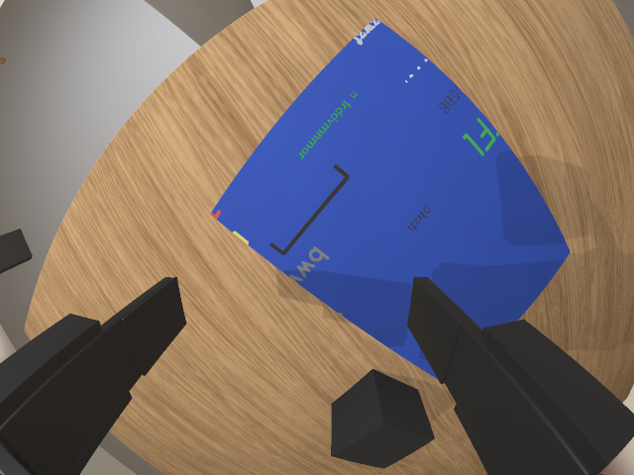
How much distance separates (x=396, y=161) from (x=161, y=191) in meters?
0.14

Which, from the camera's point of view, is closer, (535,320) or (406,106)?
(406,106)

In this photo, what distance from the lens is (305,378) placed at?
0.583 feet

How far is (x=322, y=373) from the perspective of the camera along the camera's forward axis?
17.6 centimetres

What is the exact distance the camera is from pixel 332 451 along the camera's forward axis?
138mm

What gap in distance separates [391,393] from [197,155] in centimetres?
20.2

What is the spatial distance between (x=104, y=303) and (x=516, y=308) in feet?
1.05

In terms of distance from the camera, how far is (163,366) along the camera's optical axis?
18.5 cm

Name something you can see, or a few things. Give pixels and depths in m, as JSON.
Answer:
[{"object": "cube", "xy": [378, 422], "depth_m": 0.127}, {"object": "book", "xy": [394, 196], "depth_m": 0.117}]

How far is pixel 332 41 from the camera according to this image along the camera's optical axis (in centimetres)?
11.8

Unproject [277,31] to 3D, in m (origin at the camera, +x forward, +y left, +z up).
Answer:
(0.117, 0.023, 0.119)

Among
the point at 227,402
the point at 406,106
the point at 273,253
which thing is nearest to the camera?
the point at 406,106

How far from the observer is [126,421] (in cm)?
22.8

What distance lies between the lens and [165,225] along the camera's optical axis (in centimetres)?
15.0

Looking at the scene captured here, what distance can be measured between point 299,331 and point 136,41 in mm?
1395

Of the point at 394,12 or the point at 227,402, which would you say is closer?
the point at 394,12

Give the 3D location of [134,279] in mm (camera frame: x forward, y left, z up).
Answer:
(162, 138, -32)

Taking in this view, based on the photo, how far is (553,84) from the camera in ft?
0.36
